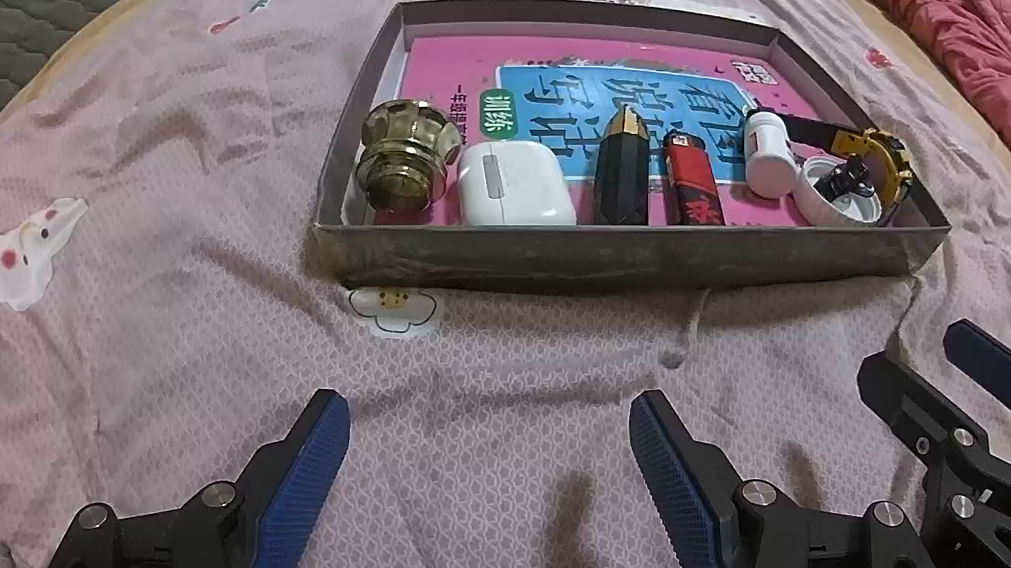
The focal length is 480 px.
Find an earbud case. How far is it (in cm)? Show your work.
Position in the image: (514, 185)
Endpoints: (457, 183), (565, 182)
Span in pixels = sqrt((565 - 457)^2 + (183 - 182)^2) = 108 px
Physical span: about 4.2 cm
Depth = focal length * physical span / span in pixels = 480 * 4.2 / 108 = 18.7 cm
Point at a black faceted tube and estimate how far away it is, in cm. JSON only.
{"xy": [624, 173], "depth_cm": 18.3}
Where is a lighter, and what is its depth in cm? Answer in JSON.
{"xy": [692, 189], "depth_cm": 19.5}
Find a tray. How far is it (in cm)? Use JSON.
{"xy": [626, 258], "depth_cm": 16.7}
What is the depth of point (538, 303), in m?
0.18
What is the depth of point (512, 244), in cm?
16.0
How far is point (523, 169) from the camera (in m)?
0.19
